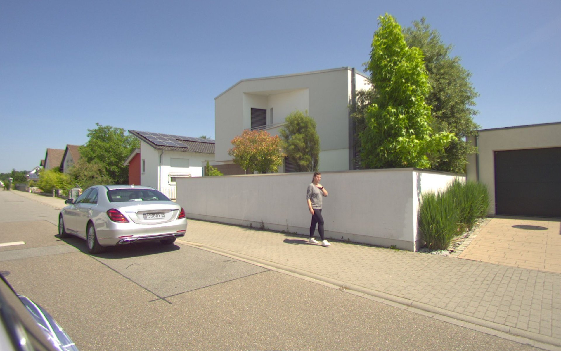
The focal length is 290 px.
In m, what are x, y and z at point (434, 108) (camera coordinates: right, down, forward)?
(3.73, -1.51, 6.87)

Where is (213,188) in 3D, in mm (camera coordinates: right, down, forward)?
(-2453, 547, 11430)

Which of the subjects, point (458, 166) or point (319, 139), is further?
point (458, 166)

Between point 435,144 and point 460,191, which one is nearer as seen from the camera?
point 435,144

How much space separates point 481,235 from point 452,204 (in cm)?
246

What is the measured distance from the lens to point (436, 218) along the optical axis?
20.4ft

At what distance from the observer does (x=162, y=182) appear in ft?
79.4

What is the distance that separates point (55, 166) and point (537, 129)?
77155mm

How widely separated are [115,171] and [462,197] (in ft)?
140

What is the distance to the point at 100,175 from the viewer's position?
3470 cm

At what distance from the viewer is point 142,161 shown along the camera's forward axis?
26367mm

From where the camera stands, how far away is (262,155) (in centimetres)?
1194

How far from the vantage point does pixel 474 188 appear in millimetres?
7888

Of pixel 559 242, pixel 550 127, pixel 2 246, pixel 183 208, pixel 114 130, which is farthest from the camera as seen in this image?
pixel 114 130

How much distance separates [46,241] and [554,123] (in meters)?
15.4

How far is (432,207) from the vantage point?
6.35m

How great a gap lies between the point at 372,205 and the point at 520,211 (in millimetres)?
6736

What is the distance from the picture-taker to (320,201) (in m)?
7.16

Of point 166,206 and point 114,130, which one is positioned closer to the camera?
point 166,206

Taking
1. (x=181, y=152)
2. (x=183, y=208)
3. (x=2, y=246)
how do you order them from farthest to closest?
1. (x=181, y=152)
2. (x=2, y=246)
3. (x=183, y=208)

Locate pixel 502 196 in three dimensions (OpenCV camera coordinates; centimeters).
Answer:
(796, 77, 1027)

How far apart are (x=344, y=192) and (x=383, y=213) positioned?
3.71 feet

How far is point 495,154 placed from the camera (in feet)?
33.6
